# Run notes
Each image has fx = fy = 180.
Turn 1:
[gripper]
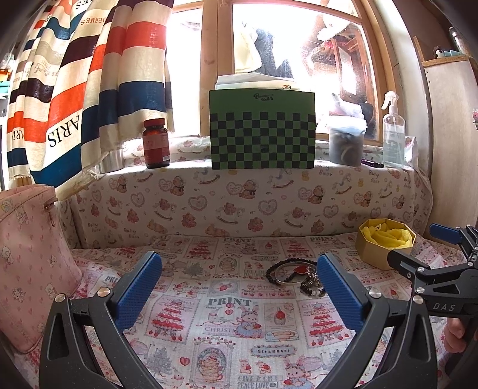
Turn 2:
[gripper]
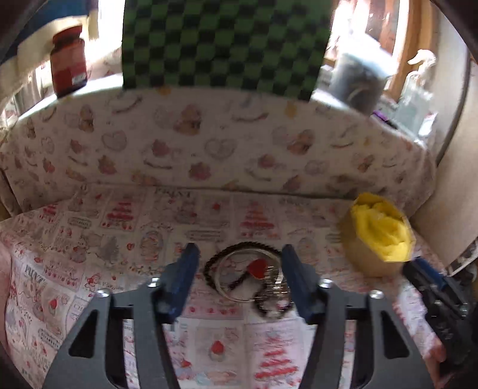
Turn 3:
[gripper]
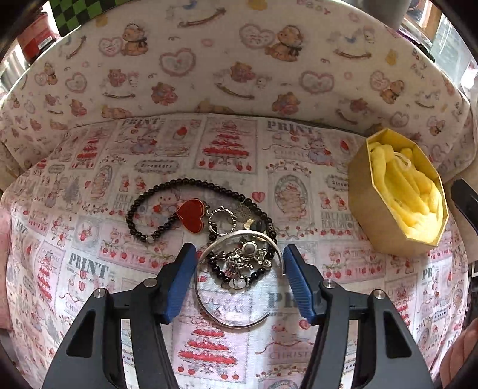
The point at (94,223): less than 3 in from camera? No
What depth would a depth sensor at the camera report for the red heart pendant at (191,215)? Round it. Roughly 5 in.
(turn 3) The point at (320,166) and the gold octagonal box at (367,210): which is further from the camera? The point at (320,166) is farther.
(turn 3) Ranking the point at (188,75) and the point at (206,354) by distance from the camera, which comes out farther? I think the point at (188,75).
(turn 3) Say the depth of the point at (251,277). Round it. Close to 5 in.
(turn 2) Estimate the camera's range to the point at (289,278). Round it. 4 in from the camera.
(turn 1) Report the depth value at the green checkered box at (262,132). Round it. It's about 11 in away.
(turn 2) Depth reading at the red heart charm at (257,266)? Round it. Estimated at 7 in.
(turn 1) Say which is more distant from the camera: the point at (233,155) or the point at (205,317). The point at (233,155).
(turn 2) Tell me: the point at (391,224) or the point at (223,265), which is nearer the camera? The point at (223,265) is nearer the lens.
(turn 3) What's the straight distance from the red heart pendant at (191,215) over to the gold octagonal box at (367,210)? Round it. It comes to 5 in.
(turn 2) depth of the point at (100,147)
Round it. 7 in, roughly.
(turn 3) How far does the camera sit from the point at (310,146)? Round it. Maybe 7 in.
